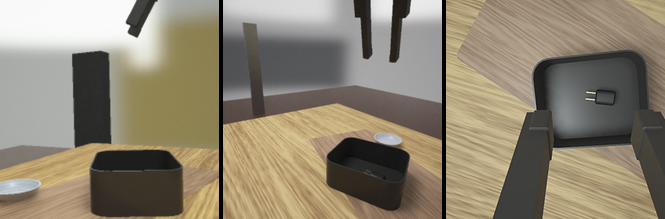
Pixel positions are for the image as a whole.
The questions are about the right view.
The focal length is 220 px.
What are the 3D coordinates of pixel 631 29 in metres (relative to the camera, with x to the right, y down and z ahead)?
(0.144, -0.152, 0.406)

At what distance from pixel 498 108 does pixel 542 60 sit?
15.9 cm

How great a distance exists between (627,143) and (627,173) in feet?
0.356

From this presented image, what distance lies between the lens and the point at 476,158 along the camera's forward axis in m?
0.487

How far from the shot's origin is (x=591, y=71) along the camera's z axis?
423 mm

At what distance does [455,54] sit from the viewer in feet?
1.550

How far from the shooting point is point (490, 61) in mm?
460

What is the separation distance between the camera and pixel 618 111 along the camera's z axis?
0.422 metres

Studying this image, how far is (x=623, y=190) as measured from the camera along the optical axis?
438 mm

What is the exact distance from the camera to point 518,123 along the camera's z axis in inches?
18.23

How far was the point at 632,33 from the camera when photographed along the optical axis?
0.407 metres

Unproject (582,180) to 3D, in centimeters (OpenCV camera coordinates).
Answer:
(5.6, 14.7, 45.1)

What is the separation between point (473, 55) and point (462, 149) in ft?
0.650
